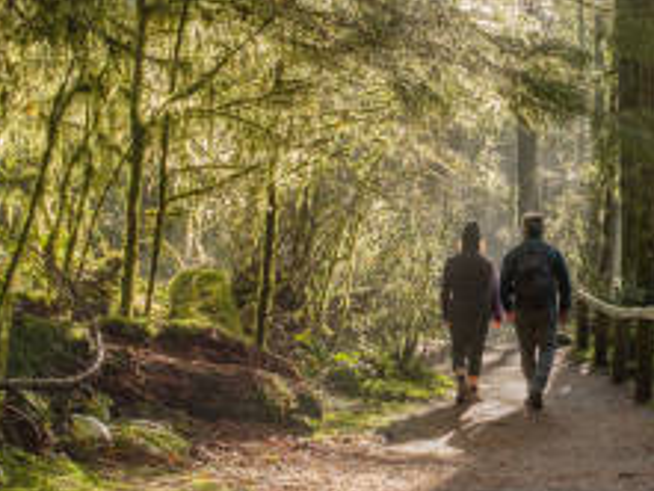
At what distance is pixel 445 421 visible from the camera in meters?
9.32

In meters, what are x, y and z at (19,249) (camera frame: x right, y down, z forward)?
(-1.45, 0.02, 4.98)

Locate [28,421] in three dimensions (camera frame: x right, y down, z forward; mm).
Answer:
(-1511, 928, 5328)

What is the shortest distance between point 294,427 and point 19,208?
265cm

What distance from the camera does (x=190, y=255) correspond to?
38.7 ft

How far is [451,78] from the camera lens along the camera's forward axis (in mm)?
7764

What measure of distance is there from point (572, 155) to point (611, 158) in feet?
104

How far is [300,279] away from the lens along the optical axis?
1132 cm

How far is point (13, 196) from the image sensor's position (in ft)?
23.0

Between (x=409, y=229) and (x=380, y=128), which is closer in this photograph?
(x=380, y=128)

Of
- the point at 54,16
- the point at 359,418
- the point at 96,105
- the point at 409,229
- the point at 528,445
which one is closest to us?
the point at 54,16

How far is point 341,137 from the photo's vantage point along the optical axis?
921 cm

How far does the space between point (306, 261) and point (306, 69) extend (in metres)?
3.60

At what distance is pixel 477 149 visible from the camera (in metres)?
16.9

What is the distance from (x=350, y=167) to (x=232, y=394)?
358cm

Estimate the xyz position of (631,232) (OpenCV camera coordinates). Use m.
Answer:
(3.78, -0.17, 11.01)

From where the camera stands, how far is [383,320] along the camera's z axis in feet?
42.5

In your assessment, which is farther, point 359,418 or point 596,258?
point 596,258

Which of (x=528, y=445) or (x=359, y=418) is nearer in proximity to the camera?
(x=528, y=445)

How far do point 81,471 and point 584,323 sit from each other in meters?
10.8

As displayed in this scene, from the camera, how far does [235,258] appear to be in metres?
11.1

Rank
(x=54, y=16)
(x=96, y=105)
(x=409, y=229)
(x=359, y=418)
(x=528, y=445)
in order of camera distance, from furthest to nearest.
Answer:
(x=409, y=229) → (x=359, y=418) → (x=528, y=445) → (x=96, y=105) → (x=54, y=16)

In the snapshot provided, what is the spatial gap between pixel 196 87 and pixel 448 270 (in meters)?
4.46
